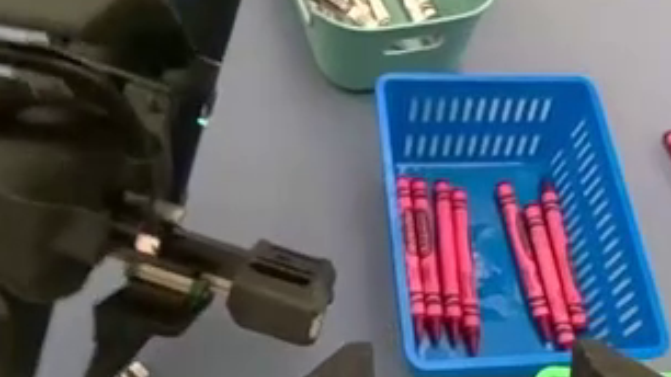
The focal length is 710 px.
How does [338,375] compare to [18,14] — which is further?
[18,14]

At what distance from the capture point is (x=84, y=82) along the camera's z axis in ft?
0.72

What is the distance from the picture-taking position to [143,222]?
0.24m

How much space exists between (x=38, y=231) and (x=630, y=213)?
24.1 centimetres

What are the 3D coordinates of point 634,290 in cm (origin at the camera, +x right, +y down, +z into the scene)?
(13.3, 4.5, 30.1)

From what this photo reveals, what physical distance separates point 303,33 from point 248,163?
3.97 inches

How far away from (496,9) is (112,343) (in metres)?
0.33

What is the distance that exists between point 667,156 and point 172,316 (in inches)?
11.86

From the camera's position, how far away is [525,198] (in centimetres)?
38.2

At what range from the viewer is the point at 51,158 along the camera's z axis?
0.690 feet

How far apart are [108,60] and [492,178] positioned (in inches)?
8.90

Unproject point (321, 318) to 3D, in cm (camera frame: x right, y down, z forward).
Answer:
(-0.4, 4.5, 24.3)

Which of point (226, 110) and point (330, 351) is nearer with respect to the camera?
point (330, 351)

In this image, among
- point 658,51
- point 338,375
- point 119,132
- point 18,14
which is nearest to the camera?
point 338,375

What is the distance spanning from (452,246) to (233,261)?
138 mm

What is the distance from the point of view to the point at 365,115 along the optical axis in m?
0.41

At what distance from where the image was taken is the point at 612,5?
47.6 centimetres

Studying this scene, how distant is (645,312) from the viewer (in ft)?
0.96

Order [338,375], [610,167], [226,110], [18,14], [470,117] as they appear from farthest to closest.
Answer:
1. [226,110]
2. [470,117]
3. [610,167]
4. [18,14]
5. [338,375]

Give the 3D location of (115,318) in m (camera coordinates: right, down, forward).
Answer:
(-0.077, 0.046, 0.256)

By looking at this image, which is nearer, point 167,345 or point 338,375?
point 338,375

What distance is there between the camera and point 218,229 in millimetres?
369

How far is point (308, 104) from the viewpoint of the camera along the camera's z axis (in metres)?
0.42
